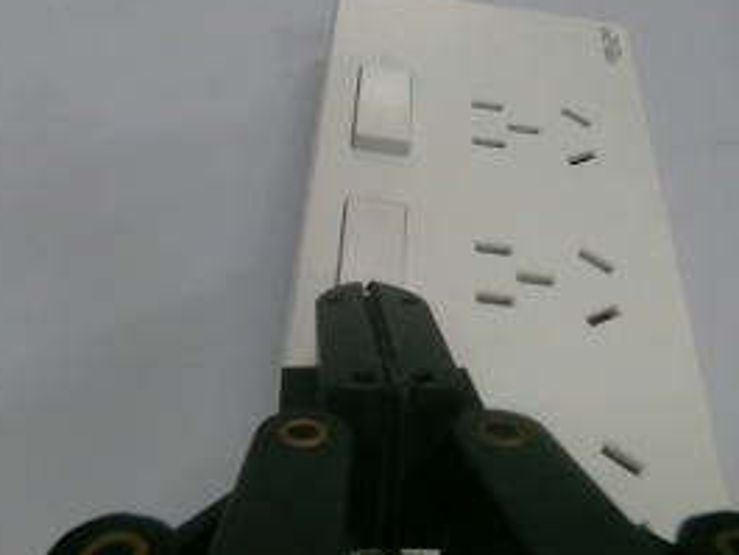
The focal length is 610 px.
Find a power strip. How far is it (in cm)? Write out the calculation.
Location: (486, 204)
Edges: (301, 231), (679, 286)
Apparent size = sqrt((679 - 301)^2 + (286 - 231)^2) = 382 px
Real size: about 8.5 cm
Distance = focal length * real size / apparent size = 610 * 8.5 / 382 = 13.6 cm
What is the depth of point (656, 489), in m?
0.11
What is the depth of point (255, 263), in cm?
15.6
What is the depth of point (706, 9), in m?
0.22
